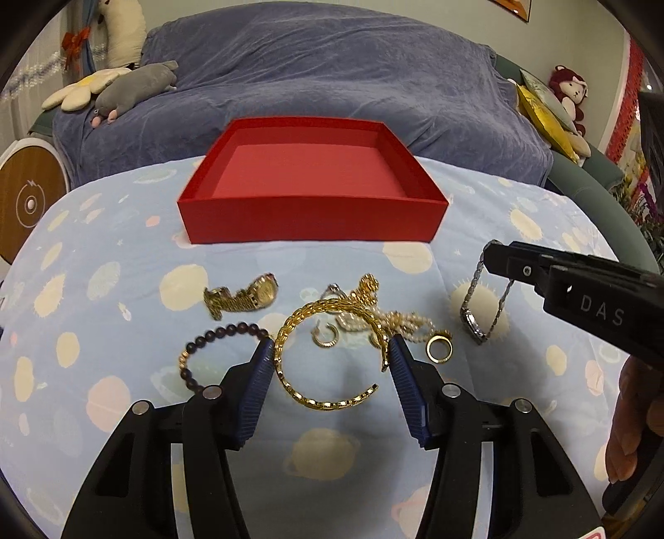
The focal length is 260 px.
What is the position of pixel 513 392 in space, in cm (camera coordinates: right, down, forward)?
(14.4, 9.0, 15.3)

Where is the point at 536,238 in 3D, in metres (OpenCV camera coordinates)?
(0.303, -0.061, 0.293)

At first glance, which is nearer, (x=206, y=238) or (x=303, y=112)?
(x=206, y=238)

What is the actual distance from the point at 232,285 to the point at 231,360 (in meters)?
0.064

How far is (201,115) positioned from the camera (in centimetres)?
63.1

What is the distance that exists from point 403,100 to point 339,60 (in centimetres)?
40.1

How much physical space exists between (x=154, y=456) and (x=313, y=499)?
0.337 ft

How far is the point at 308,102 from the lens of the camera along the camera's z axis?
67.1 cm

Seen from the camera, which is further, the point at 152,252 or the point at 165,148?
the point at 165,148

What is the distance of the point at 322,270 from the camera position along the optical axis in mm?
213

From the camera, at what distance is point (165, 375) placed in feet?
0.459

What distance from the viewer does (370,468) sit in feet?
0.393

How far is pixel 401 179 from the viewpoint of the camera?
0.312 m

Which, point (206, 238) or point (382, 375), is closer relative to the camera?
point (382, 375)

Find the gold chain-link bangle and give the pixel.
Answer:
[309, 356]

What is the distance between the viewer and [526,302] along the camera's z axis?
0.702 feet

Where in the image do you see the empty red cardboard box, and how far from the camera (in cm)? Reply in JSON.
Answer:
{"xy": [311, 219], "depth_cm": 21.4}

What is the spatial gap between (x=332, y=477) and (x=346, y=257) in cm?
17.2

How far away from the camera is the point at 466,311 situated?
19.7 cm
